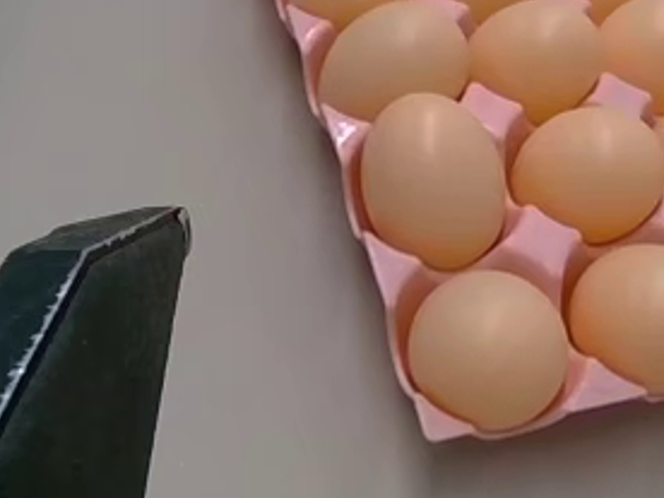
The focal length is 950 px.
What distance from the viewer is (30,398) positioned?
65mm

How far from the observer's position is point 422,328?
0.230 m

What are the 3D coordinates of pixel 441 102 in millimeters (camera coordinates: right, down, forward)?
(30, -40, 254)

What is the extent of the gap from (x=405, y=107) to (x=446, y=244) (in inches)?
1.57

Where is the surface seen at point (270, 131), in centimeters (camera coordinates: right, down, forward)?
(-2.0, -3.9, 31.5)

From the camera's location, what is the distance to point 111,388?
0.079m

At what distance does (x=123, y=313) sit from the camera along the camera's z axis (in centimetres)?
8.2

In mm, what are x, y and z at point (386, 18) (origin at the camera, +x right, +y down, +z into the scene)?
(16, -69, 281)

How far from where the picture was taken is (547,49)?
0.273m

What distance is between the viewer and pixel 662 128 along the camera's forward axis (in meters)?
0.275

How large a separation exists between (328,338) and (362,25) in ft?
0.307

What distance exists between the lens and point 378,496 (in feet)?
0.780

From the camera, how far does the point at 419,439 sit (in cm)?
25.1

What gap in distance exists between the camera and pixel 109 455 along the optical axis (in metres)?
0.078
